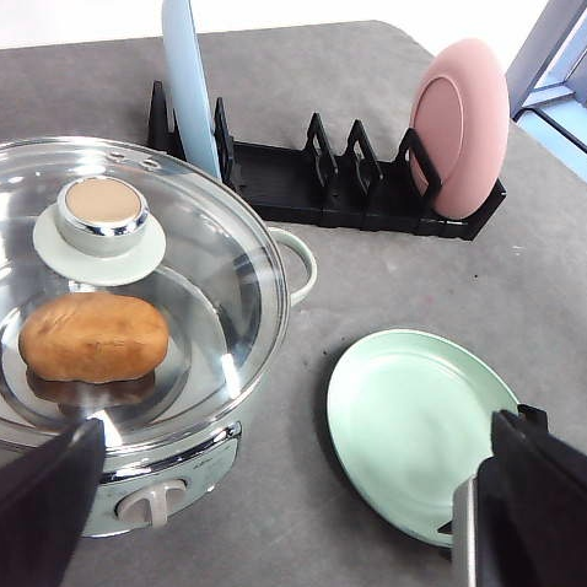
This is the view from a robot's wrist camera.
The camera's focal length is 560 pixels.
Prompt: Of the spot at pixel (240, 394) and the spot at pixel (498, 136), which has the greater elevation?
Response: spot at pixel (498, 136)

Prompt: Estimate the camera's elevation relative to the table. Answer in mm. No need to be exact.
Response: 417

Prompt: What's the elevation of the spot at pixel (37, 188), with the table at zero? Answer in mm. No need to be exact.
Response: 124

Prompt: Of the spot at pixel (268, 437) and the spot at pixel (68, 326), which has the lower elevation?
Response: spot at pixel (268, 437)

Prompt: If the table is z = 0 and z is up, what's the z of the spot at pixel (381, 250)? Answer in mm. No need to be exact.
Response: 0

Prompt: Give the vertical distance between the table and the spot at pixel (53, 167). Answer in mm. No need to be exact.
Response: 135

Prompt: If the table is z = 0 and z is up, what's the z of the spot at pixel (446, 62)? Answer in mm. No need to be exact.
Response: 175

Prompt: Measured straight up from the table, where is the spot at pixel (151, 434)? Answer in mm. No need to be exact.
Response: 138

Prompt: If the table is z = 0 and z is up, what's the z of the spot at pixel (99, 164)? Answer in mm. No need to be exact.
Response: 140

